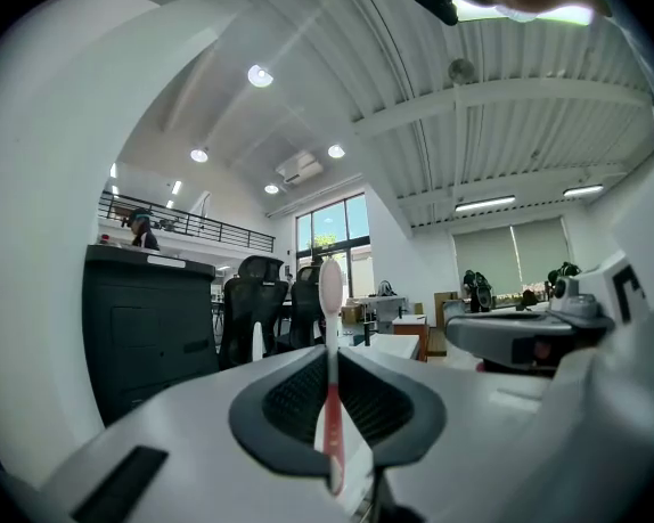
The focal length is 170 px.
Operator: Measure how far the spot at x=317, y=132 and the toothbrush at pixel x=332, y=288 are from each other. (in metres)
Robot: 5.709
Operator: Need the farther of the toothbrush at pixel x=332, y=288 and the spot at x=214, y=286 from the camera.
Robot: spot at x=214, y=286
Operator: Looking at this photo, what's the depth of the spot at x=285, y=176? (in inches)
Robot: 224.4
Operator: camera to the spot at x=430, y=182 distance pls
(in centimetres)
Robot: 255.7
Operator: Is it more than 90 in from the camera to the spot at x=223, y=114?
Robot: Yes
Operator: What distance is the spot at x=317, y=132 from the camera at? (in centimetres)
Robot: 435.5
